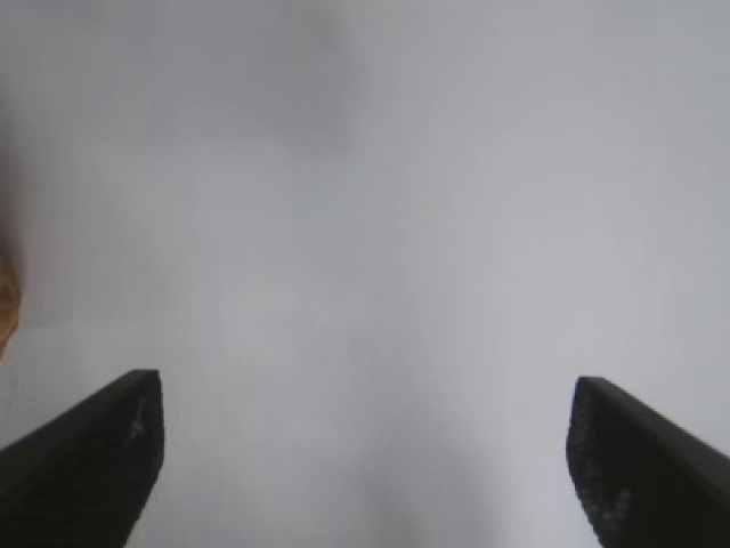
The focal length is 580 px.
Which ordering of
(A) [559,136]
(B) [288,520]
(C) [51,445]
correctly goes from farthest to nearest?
(B) [288,520] → (A) [559,136] → (C) [51,445]

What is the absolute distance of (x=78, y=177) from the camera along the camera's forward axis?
282 millimetres

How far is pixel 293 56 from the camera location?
0.262 m

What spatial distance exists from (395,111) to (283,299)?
0.108 m

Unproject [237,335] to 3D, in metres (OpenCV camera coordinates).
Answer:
(-0.068, 0.038, 0.304)

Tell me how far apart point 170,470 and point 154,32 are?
0.752 feet

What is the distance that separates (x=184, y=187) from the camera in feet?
0.925

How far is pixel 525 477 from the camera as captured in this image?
32.2 centimetres

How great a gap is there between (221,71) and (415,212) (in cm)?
11.0

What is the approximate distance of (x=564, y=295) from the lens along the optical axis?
0.291m

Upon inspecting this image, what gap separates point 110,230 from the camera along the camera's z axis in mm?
290

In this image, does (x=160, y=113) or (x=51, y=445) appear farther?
(x=160, y=113)

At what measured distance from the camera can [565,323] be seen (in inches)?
11.61

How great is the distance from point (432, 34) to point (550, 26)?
0.051 m

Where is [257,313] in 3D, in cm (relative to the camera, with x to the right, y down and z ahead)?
(-5.7, 2.7, 30.0)

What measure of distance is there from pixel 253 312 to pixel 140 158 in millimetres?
92

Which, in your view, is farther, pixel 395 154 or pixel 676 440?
pixel 395 154

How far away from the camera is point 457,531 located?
0.334m

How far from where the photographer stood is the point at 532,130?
0.880 ft

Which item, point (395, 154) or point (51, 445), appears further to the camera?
point (395, 154)

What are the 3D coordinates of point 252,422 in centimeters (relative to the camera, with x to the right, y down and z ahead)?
(-6.3, 8.8, 31.9)

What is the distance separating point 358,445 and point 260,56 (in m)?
0.205

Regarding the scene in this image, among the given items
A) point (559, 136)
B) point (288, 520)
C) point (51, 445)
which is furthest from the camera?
point (288, 520)
